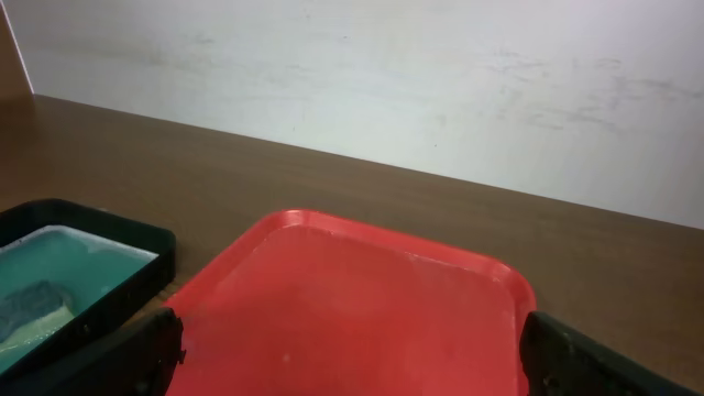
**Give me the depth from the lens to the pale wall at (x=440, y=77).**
around 56.0 centimetres

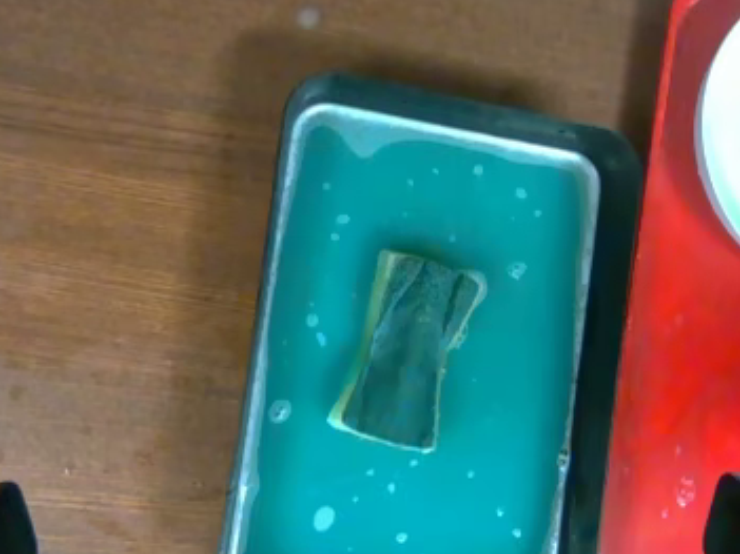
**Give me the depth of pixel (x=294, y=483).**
around 34.4 centimetres

